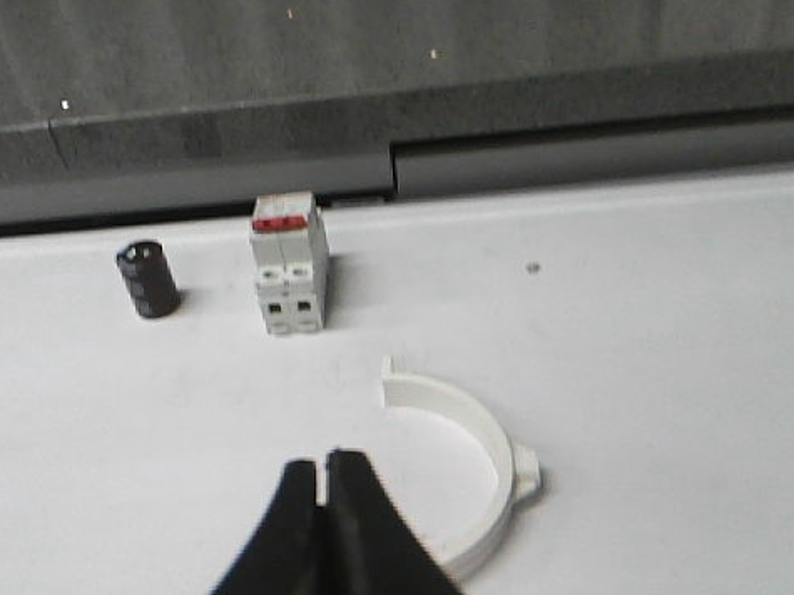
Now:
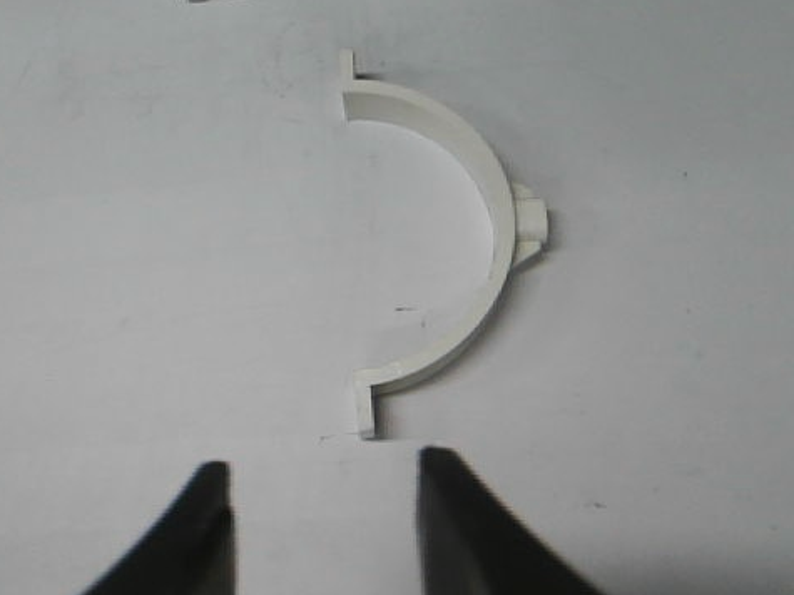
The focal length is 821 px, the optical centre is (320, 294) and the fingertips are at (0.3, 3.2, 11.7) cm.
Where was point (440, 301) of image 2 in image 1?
[456, 530]
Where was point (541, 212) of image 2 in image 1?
[534, 460]
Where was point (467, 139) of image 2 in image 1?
[475, 410]
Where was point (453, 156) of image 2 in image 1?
[467, 430]
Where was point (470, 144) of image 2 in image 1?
[477, 413]
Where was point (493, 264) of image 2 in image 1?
[495, 493]
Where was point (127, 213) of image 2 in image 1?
[213, 468]
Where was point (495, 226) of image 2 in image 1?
[499, 472]
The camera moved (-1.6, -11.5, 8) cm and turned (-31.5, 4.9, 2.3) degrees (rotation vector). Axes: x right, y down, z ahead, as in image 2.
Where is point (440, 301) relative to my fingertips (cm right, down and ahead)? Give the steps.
Match in image 1: (456, 530)
Lens distortion: small
Without the rotation = (456, 530) rotated by (31.5, -4.9, -2.3) degrees = (383, 62)
Disparity in y = 62 - 301 = -239 px
Pixels from centre = 62 - 294 = -232 px
Depth = (focal length · move down - pixels from centre · move ahead) / disparity = (821 · (-11.5) - (-232) · 8) / (-239) = (-9441.5 - (-1856)) / (-239) = -7585.5 / (-239) = 31.7 cm
Right of the camera = (x - centre x) · depth / focal length = (440 - 320) · 31.7 / 821 = 4.6 cm
Down from the camera = (y - centre y) · depth / focal length = (301 - 294) · 31.7 / 821 = 0.3 cm
From the fingertips = (right, down, depth) - fingertips = (4.6, 0.3, 31.7) - (0.3, 3.2, 11.7) = (4.3, -2.9, 20.0) cm
Would the fingertips close on that exact spot? no
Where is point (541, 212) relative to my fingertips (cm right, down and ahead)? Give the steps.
Match in image 1: (534, 460)
Lens distortion: small
Without the rotation = (534, 460) rotated by (31.5, -4.9, -2.3) degrees = (464, -13)
Disparity in y = -13 - 212 = -225 px
Pixels from centre = -13 - 294 = -307 px
Depth = (focal length · move down - pixels from centre · move ahead) / disparity = (821 · (-11.5) - (-307) · 8) / (-225) = (-9441.5 - (-2456)) / (-225) = -6985.5 / (-225) = 31.0 cm
Right of the camera = (x - centre x) · depth / focal length = (541 - 320) · 31.0 / 821 = 8.3 cm
Down from the camera = (y - centre y) · depth / focal length = (212 - 294) · 31.0 / 821 = -3.1 cm
From the fingertips = (right, down, depth) - fingertips = (8.3, -3.1, 31.0) - (0.3, 3.2, 11.7) = (8.0, -6.3, 19.3) cm
Would the fingertips close on that exact spot? no
